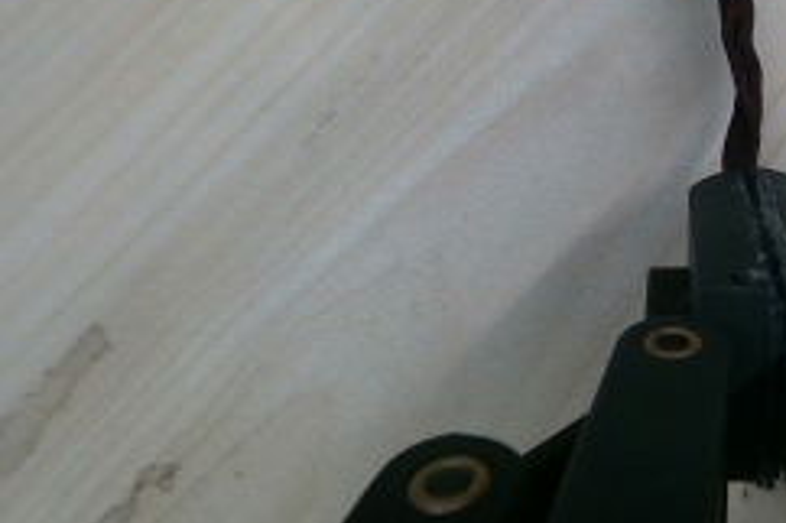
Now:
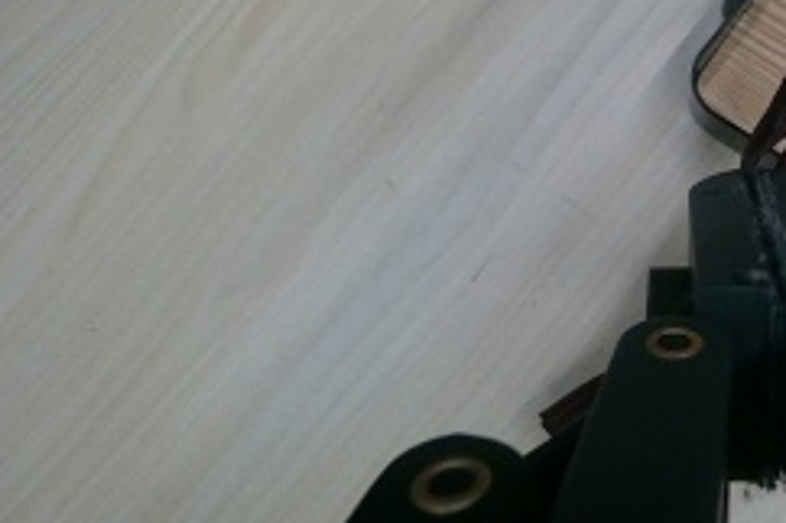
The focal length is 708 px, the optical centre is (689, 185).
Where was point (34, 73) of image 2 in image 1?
out of view
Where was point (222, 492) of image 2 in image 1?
out of view
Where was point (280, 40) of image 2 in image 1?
out of view
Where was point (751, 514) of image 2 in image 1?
hidden
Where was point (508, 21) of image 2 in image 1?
out of view
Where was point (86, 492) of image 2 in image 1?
out of view
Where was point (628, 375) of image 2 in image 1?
on the gripper
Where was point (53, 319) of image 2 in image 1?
out of view
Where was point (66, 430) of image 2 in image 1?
out of view
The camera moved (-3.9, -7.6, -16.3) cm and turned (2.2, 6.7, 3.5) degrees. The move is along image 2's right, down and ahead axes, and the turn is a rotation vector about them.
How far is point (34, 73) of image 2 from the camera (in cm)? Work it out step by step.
In image 1: out of view, so can't triangulate
Depth ≈ 29.0 cm
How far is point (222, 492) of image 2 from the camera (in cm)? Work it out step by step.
In image 1: out of view, so can't triangulate
Depth ≈ 26.6 cm
